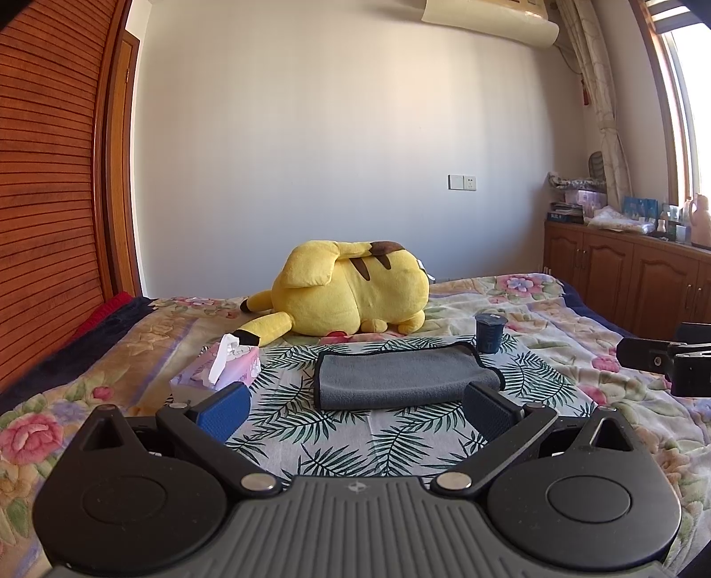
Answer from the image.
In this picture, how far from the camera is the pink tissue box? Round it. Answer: 44 cm
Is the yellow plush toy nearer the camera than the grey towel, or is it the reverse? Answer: the grey towel
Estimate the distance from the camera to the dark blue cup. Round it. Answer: 61 cm
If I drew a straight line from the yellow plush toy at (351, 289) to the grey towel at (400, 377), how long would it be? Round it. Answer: 30 cm
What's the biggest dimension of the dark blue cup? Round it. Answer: 8 cm
